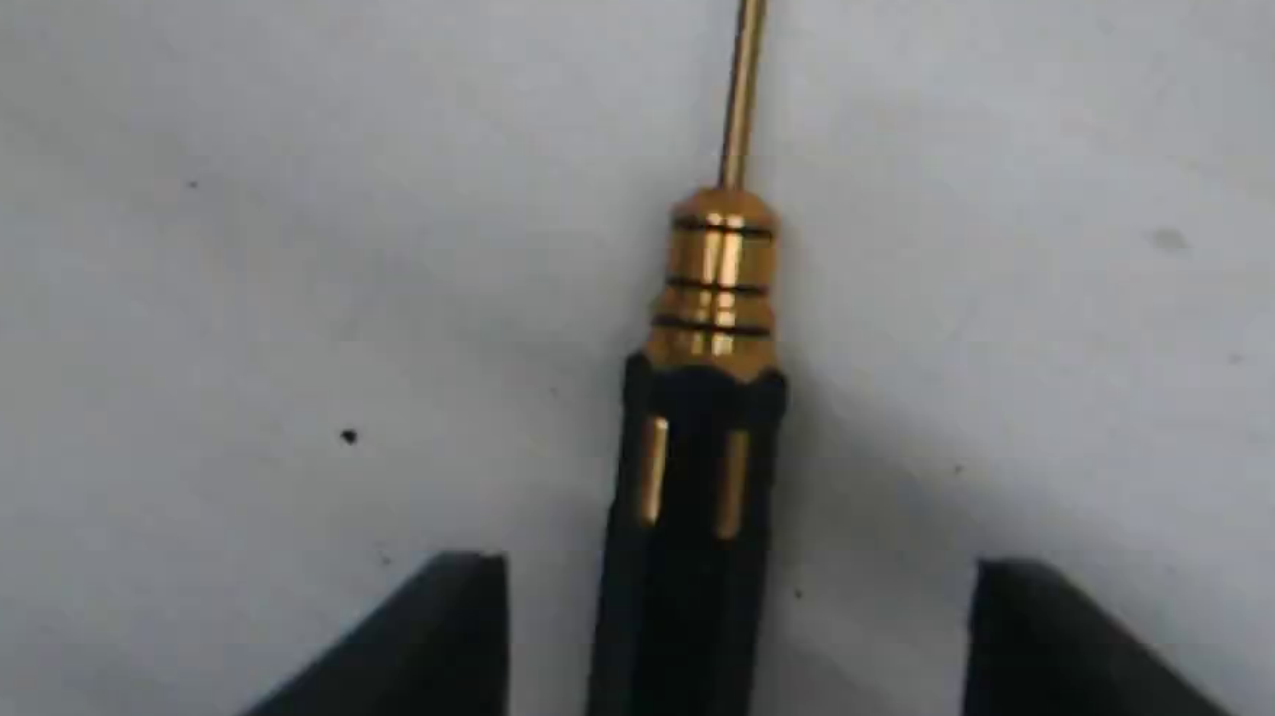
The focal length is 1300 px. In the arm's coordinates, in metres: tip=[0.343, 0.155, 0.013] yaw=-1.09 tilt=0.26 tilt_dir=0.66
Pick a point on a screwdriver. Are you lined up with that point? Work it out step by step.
Screwdriver: pixel (686, 559)
Where the gripper would land: (742, 590)
Error right in the image ≈ -0.006 m
Error up in the image ≈ 0.003 m
Image right, in the arm's axes = (cos(yaw), sin(yaw)) = (cos(-1.09), sin(-1.09)) = (0.462, -0.887)
Image up, in the arm's axes = (-sin(yaw), cos(yaw)) = (0.887, 0.462)
Move = error right · image right + error up · image up = -0.006 · (0.462, -0.887) + 0.003 · (0.887, 0.462) = (0.000, 0.007) m
Goal = tip + move = (0.343, 0.155) + (0.000, 0.007) = (0.343, 0.162) m
Distance to move = √(0.000² + 0.007²) = 0.007 m
Lined up (within 0.02 m)? 0.007 < 0.02, so yes
